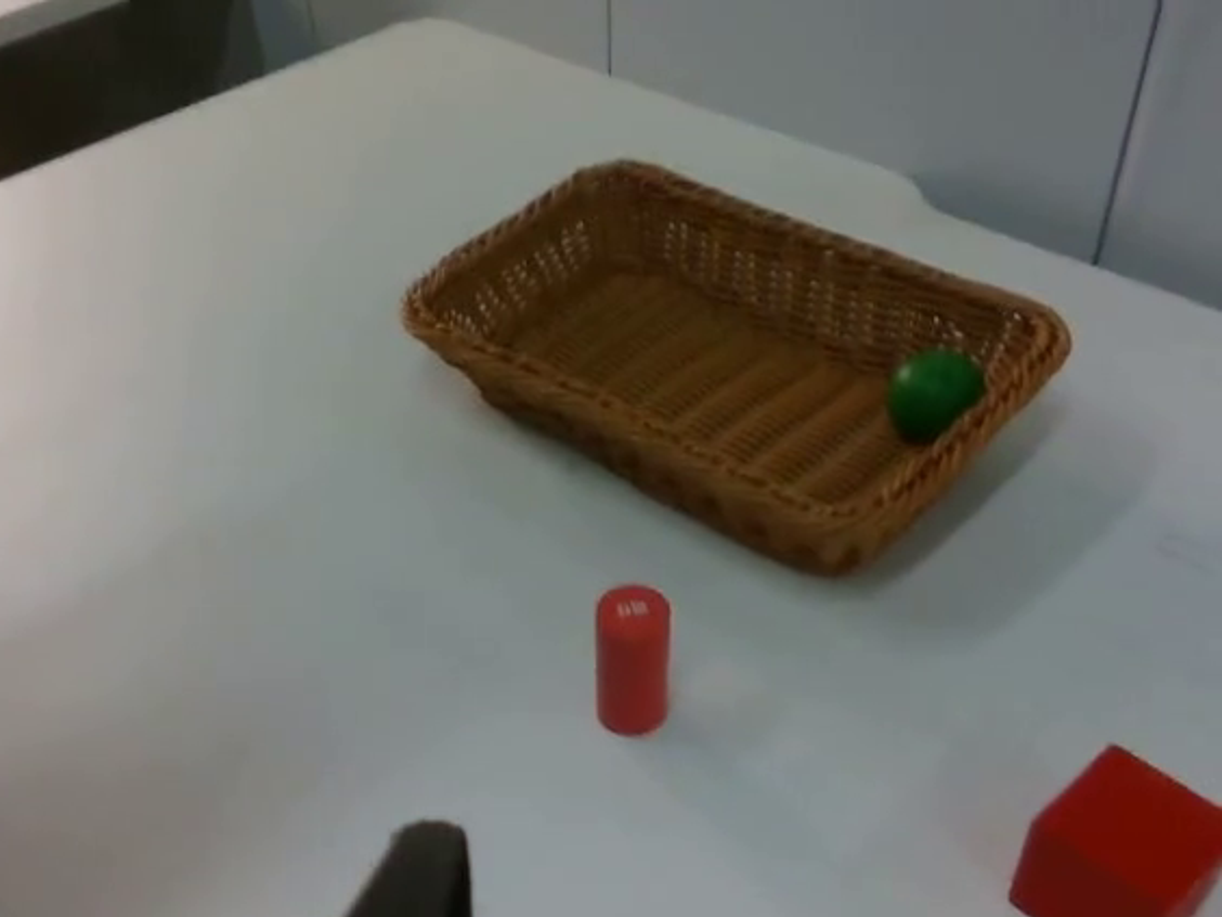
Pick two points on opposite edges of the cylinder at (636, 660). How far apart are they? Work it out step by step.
Real size ≈ 2.8 cm
Edge pixels: (596, 660), (670, 660)
Size in pixels = 670 - 596 = 74 px
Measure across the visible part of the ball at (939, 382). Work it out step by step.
Real size ≈ 4.5 cm
Edge pixels: (894, 425), (968, 356)
Size in pixels = sqrt((968 - 894)^2 + (425 - 356)^2) = 101 px
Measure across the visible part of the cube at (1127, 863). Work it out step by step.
Real size ≈ 5.6 cm
Edge pixels: (1047, 806), (1194, 912)
Size in pixels = sqrt((1194 - 1047)^2 + (912 - 806)^2) = 181 px
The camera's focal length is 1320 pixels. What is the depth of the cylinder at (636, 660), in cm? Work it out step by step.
Distance = focal length * real size / size in pixels = 1320 * 2.8 / 74 = 49.9 cm
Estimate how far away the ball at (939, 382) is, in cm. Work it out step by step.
Distance = focal length * real size / size in pixels = 1320 * 4.5 / 101 = 58.8 cm
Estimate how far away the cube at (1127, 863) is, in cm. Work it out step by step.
Distance = focal length * real size / size in pixels = 1320 * 5.6 / 181 = 40.8 cm
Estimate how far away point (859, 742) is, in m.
0.52
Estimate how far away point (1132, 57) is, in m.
0.74
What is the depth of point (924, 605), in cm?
57.7
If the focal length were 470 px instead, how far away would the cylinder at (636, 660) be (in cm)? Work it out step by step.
Distance = focal length * real size / size in pixels = 470 * 2.8 / 74 = 17.8 cm
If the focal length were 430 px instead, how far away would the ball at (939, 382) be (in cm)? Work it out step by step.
Distance = focal length * real size / size in pixels = 430 * 4.5 / 101 = 19.2 cm
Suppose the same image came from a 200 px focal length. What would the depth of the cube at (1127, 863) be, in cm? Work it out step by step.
Distance = focal length * real size / size in pixels = 200 * 5.6 / 181 = 6.2 cm
